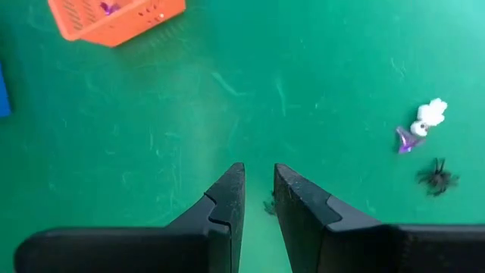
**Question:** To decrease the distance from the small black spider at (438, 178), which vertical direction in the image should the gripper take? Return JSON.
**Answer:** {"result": "down"}

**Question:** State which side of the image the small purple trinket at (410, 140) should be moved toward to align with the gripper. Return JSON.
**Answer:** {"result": "left"}

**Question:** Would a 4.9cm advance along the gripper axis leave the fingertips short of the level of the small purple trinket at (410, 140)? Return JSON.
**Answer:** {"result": true}

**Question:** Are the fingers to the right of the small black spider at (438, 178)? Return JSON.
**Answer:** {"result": false}

